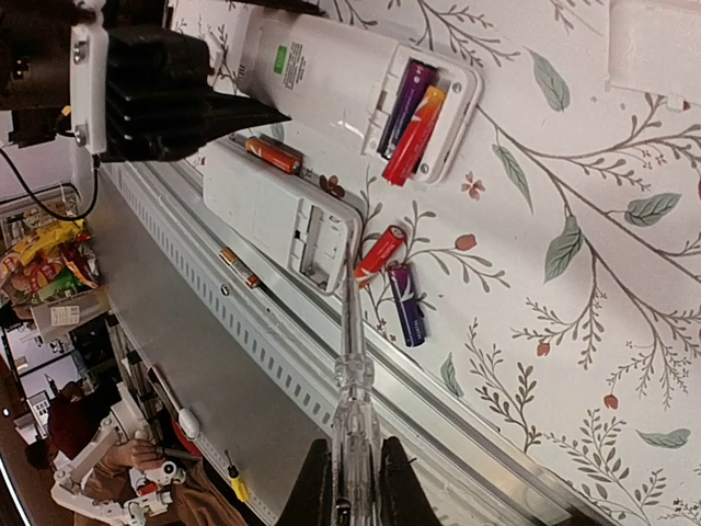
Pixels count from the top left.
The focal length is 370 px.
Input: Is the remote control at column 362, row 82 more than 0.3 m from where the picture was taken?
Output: no
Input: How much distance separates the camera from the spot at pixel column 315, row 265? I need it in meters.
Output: Roughly 0.223 m from the viewpoint.
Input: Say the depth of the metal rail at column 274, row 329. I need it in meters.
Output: Its depth is about 0.275 m.
